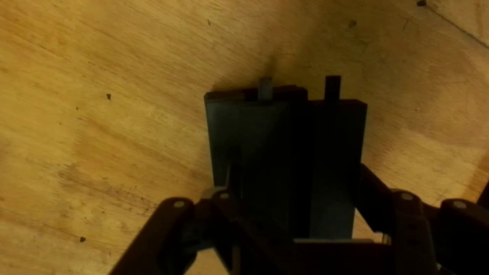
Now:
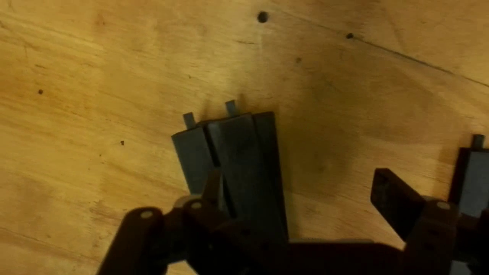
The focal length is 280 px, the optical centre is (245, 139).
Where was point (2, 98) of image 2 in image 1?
out of view
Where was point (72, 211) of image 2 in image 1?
[34, 172]
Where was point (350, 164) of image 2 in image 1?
[381, 158]
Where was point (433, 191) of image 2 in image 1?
[461, 198]
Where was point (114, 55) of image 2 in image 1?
out of view
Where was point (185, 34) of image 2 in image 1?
out of view
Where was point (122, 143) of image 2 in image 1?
[108, 96]
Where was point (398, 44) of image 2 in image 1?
[476, 24]
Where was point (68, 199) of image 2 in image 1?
[30, 157]
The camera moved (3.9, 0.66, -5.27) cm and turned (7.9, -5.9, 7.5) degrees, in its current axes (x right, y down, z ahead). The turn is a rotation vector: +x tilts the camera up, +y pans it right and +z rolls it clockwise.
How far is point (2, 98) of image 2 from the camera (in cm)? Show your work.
Same point in image 1: out of view, so can't triangulate
Depth ≈ 27.9 cm
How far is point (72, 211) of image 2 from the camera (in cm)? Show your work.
Same point in image 1: (34, 172)
Lens distortion: small
Without the rotation = (34, 172) rotated by (-7.9, 5.9, -7.5) degrees = (79, 233)
Disparity in y = 233 - 211 = 22 px
Pixels from centre = 233 - 139 = 94 px
Depth = (focal length × move down - pixels from centre × move ahead) / disparity = (280 × 0.66 - 94 × (-5.27)) / 22 = (184.8 - (-495.38)) / 22 = 680.18 / 22 = 30.9 cm
